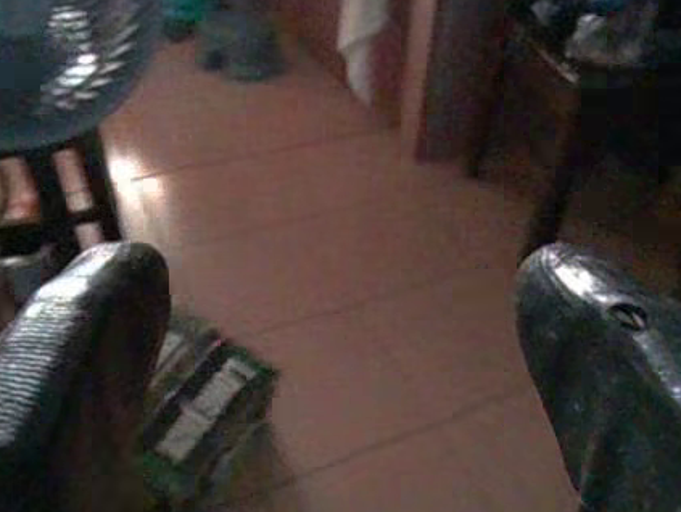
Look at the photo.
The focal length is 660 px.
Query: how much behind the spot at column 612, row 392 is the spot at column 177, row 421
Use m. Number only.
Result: 0.744
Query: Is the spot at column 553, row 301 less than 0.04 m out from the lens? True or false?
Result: False
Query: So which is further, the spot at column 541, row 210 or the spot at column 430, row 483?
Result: spot at column 541, row 210
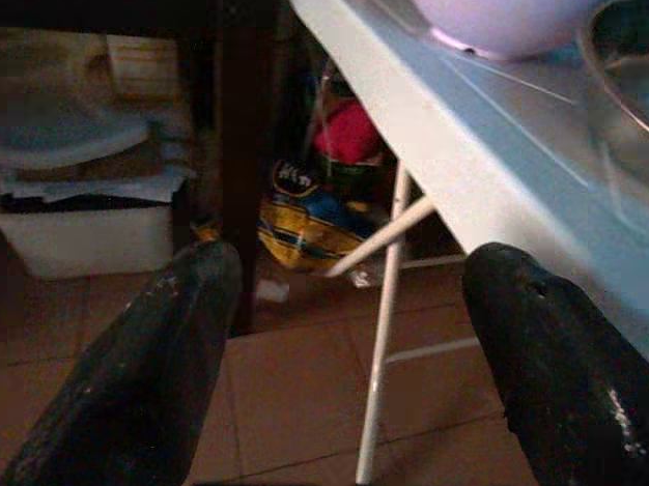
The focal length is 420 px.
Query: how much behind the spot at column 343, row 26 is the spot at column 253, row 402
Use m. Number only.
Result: 0.476
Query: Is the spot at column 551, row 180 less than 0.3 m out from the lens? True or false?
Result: True
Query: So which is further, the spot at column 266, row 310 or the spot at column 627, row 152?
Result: spot at column 266, row 310
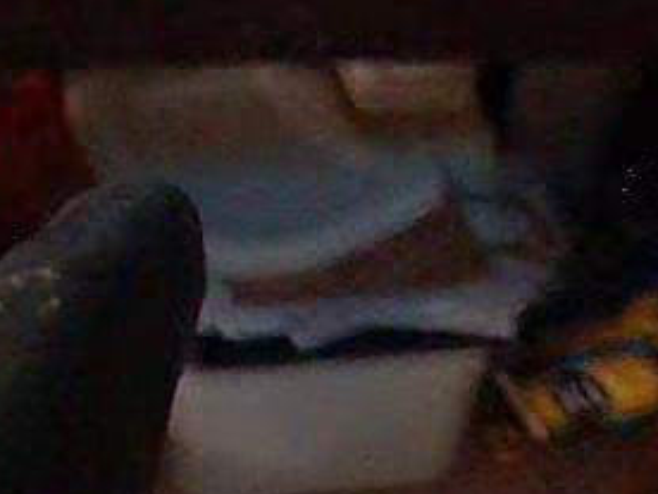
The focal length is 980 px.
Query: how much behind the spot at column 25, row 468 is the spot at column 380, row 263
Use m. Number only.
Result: 0.784
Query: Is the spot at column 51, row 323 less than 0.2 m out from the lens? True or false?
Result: True
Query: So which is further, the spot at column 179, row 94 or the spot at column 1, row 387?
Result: spot at column 179, row 94
